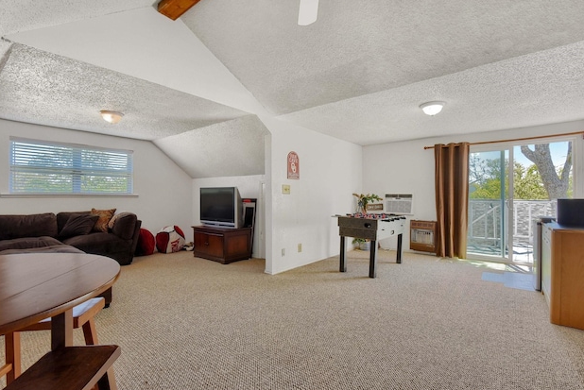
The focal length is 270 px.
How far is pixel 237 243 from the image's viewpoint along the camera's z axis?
4.59 m

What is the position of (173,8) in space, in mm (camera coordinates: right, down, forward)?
(-1073, -1683, 2476)

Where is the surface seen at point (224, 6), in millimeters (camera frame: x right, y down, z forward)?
(-600, -1677, 2430)

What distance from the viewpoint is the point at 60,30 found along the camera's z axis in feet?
6.76

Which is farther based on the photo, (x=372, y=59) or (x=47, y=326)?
(x=372, y=59)

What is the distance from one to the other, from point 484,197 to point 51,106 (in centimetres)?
641

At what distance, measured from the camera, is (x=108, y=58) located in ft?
7.52

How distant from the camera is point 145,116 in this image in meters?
3.73

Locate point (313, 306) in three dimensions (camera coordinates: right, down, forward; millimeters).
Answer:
(207, 1091, 2689)

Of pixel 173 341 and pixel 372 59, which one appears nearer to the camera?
pixel 173 341

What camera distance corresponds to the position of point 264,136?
156 inches

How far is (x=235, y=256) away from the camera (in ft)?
14.9

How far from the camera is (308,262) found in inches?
171

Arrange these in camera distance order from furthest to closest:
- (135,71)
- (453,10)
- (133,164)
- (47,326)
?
1. (133,164)
2. (135,71)
3. (453,10)
4. (47,326)

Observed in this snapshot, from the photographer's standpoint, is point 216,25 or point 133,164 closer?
point 216,25

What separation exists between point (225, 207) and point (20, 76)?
9.60ft

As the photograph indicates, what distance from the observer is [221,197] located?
481 centimetres

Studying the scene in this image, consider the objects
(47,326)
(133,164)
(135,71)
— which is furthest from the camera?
(133,164)

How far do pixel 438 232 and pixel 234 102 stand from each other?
158 inches

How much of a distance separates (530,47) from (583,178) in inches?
111

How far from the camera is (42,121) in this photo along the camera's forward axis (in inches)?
156

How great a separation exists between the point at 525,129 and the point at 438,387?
437 centimetres

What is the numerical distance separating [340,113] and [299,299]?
2.41m
